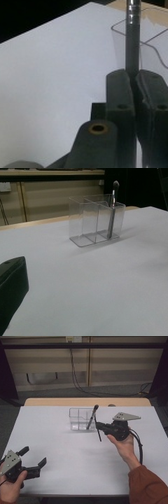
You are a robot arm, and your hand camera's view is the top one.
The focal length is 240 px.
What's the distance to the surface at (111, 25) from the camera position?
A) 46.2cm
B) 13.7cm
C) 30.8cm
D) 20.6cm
A
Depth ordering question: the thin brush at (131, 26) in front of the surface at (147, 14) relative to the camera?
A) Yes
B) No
A
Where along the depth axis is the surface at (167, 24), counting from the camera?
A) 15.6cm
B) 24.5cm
B
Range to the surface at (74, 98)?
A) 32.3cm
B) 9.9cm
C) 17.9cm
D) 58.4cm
A
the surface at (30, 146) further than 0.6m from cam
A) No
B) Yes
A
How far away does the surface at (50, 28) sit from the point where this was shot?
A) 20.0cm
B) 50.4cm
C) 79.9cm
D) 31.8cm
B
